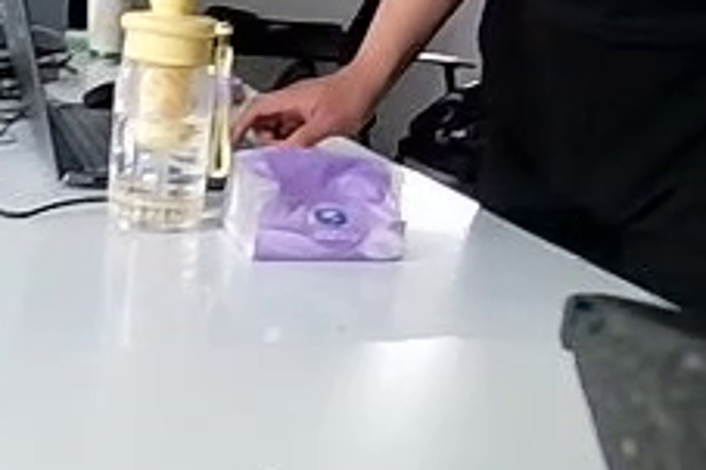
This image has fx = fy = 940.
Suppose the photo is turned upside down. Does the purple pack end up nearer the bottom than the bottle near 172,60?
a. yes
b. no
b. no
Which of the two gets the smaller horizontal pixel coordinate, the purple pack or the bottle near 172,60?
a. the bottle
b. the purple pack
a. the bottle
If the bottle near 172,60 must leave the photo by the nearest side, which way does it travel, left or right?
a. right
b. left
b. left
